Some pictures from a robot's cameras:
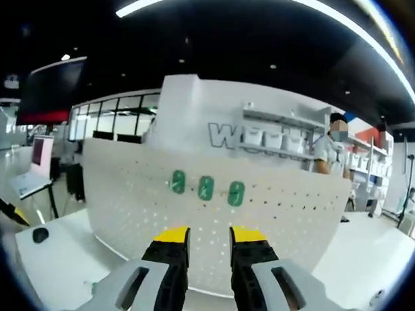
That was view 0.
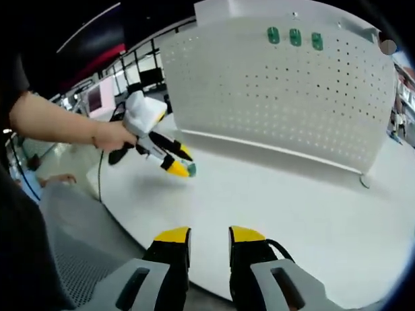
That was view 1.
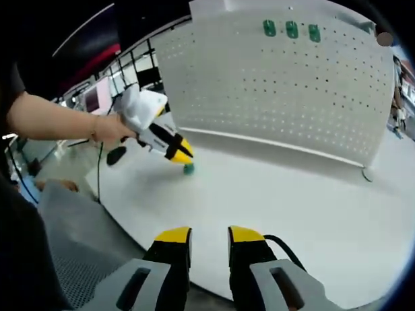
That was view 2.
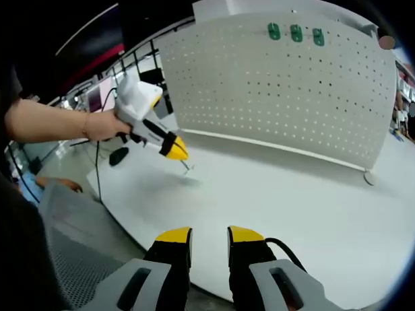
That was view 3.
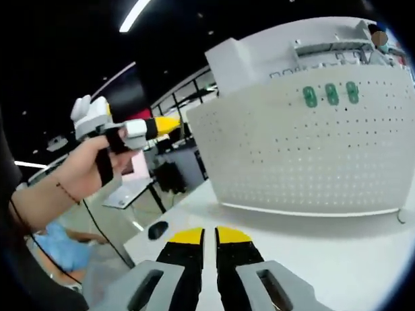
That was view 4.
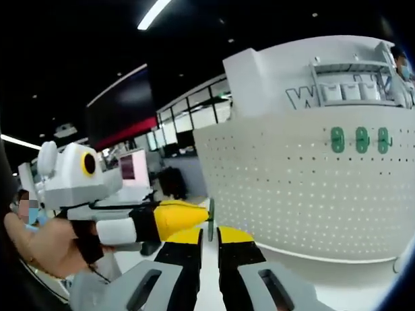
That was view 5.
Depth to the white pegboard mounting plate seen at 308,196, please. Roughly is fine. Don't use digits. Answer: Twenty-three centimetres.
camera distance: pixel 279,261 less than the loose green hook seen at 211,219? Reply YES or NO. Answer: NO.
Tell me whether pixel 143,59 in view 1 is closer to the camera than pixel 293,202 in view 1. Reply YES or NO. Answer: NO.
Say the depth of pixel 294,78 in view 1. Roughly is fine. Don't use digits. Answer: Twenty-five centimetres.
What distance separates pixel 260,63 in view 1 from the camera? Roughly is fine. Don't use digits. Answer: Twenty-seven centimetres.
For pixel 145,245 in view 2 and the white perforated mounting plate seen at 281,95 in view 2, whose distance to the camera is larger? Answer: The white perforated mounting plate seen at 281,95 in view 2.
